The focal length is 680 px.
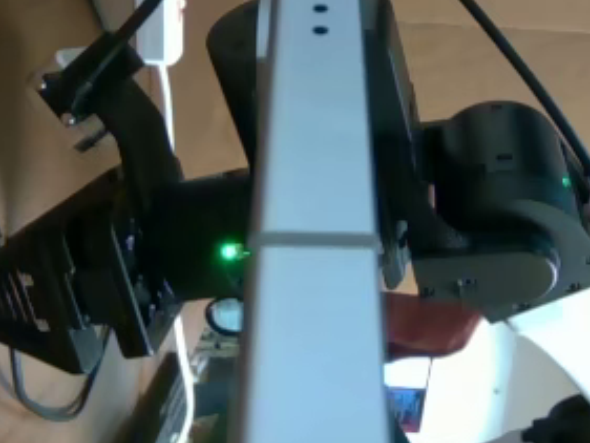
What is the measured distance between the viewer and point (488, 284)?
0.256 meters

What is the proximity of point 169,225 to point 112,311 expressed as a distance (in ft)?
0.138

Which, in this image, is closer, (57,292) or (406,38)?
(57,292)

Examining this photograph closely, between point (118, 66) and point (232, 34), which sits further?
point (118, 66)

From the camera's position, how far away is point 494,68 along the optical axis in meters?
0.914

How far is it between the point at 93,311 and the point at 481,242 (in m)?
0.159

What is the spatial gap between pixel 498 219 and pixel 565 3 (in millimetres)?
739

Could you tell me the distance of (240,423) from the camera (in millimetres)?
67

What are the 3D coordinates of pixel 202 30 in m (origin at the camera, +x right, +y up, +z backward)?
(-0.105, 0.217, -0.761)

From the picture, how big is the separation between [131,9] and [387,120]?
354mm

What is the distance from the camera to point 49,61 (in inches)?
15.68

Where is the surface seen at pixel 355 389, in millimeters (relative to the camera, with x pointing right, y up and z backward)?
(6, -17, -70)

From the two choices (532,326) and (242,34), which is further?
(532,326)

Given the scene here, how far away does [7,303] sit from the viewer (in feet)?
0.959

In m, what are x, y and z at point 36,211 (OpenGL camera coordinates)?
(-0.154, 0.007, -0.408)

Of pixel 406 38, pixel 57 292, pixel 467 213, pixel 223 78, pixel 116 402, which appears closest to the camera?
pixel 223 78

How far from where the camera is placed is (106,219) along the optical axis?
10.74 inches

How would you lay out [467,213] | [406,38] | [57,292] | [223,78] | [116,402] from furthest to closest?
[406,38], [116,402], [57,292], [467,213], [223,78]

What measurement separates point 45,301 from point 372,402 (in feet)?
0.784

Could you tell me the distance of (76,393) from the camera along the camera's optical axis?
19.77 inches

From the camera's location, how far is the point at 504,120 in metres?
0.282

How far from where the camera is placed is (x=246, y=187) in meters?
0.288

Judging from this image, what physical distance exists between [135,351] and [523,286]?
159mm
